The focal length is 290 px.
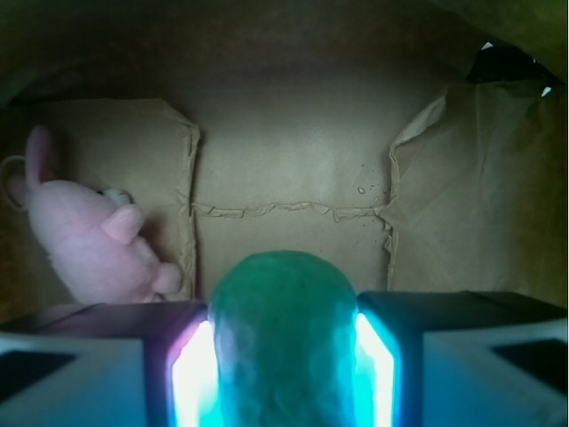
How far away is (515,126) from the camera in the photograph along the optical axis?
0.431ft

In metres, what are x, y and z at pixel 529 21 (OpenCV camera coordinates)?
(0.078, -0.059, 0.076)

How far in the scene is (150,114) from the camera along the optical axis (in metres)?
0.14

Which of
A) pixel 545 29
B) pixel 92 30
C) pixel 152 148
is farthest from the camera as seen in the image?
pixel 152 148

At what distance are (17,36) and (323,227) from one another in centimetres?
16.0

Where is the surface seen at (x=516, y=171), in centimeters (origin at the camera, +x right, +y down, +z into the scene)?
(12.1, -2.3, 13.6)

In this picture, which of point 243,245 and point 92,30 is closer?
point 92,30

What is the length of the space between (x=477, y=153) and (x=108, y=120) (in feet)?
0.62

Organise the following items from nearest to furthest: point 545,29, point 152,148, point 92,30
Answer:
point 545,29 → point 92,30 → point 152,148

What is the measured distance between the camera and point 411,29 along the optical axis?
12.8 cm

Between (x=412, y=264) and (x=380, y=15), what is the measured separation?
123 mm

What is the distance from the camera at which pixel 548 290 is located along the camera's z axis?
0.13 m

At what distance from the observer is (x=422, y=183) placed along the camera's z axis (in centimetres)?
14.9

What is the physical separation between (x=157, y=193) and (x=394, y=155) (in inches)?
4.70

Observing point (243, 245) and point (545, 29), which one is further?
point (243, 245)

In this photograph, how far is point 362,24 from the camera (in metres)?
0.13

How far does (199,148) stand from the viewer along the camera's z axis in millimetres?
153

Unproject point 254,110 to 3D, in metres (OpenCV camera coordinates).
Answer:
(-0.008, -0.055, 0.152)

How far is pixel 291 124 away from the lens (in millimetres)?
153

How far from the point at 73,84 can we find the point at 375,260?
184 mm

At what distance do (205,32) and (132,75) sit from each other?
0.147ft

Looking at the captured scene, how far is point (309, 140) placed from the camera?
15.4 cm
